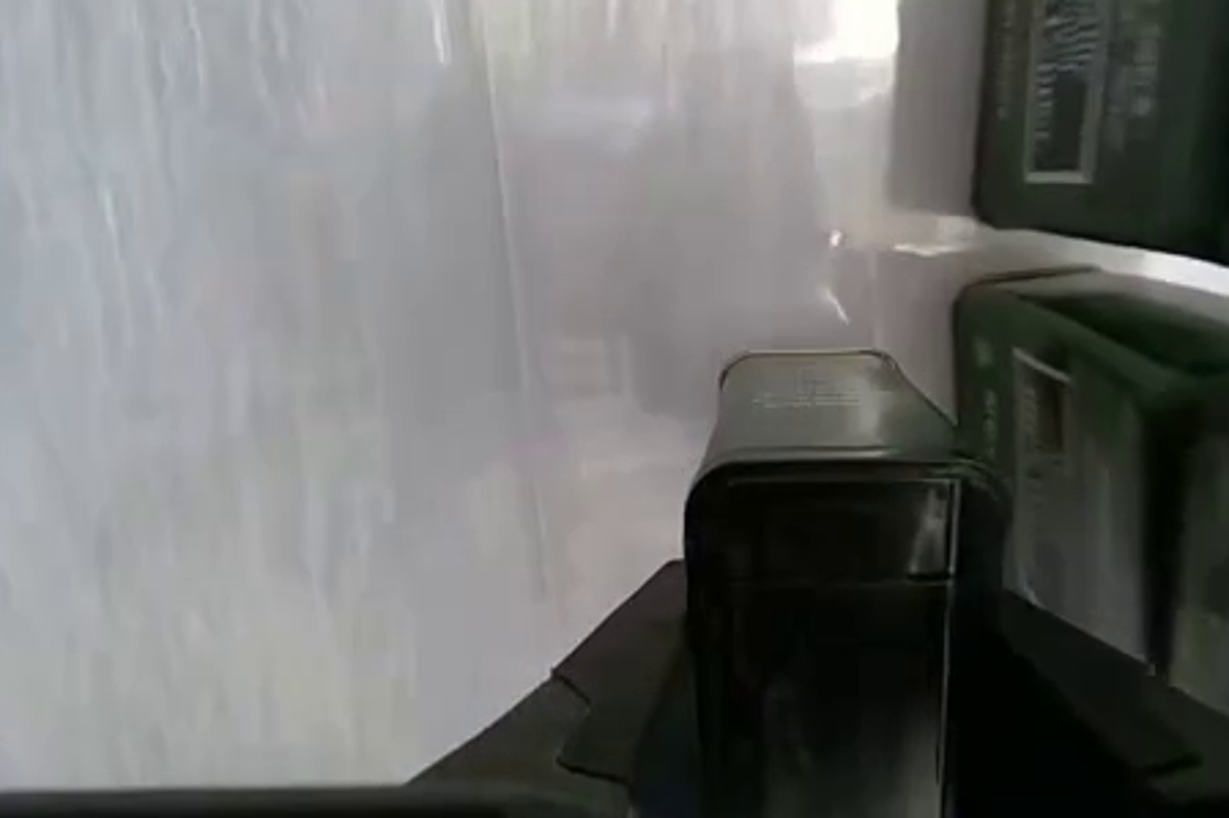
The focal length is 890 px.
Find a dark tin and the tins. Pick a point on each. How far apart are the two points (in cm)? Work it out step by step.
Dark tin: at (825, 614), depth ≈ 8.2 cm
Tins: at (1222, 556), depth ≈ 9.6 cm
Gap across the image ≈ 4.5 cm
Depth gap = 9.6 - 8.2 = 1.4 cm
Total distance = sqrt(gap across the image^2 + depth gap^2) = sqrt(4.5^2 + 1.4^2) = 4.7 cm
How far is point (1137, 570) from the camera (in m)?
0.103
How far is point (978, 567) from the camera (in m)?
0.082
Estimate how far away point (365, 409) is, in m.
0.178
